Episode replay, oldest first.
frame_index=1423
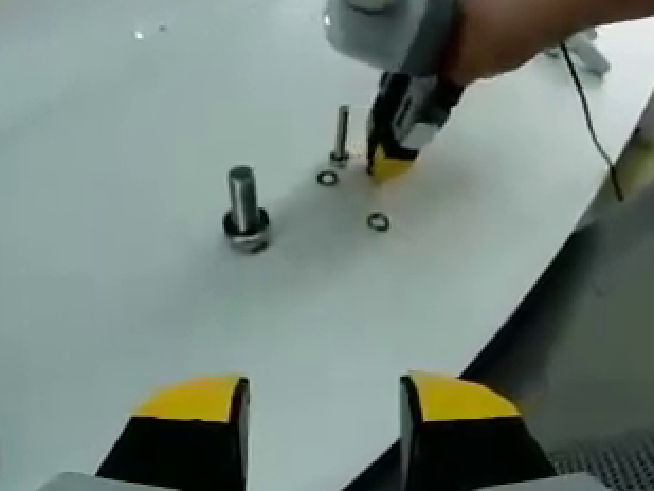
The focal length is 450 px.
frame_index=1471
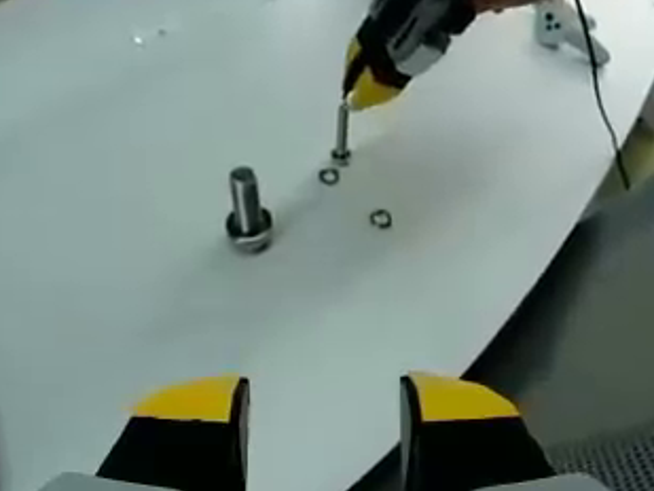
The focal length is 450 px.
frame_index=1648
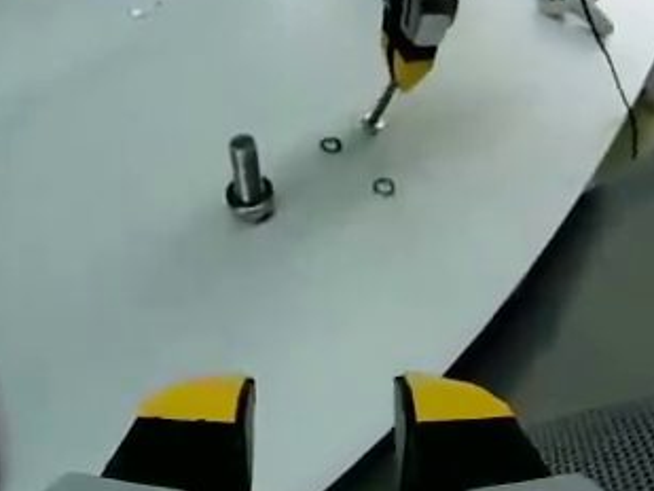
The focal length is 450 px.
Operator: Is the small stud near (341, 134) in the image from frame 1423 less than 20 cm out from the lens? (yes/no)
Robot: no
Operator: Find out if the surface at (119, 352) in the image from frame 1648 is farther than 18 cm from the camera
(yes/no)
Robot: yes
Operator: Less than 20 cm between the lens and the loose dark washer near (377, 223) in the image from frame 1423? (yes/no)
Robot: no
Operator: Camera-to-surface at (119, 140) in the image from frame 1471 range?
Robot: Somewhere near 42.0 cm.
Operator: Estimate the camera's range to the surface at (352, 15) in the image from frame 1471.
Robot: Around 61.9 cm.
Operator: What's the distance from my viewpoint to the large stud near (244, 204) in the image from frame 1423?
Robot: Looks like 30.8 cm.
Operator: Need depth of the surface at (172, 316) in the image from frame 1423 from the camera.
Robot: The camera is 30.1 cm from the surface at (172, 316) in the image from frame 1423.
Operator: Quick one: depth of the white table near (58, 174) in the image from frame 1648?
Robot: I'd say 35.8 cm.
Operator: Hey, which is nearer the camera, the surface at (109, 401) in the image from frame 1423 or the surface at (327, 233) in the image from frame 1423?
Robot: The surface at (109, 401) in the image from frame 1423 is closest.
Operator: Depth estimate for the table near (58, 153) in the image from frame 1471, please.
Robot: Its depth is about 40.8 cm.
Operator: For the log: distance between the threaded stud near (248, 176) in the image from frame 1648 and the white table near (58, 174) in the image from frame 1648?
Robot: 20.3 cm or so.
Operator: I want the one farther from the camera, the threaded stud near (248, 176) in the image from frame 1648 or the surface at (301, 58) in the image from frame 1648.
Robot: The surface at (301, 58) in the image from frame 1648, by depth.
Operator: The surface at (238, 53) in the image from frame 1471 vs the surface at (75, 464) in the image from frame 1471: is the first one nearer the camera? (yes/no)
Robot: no
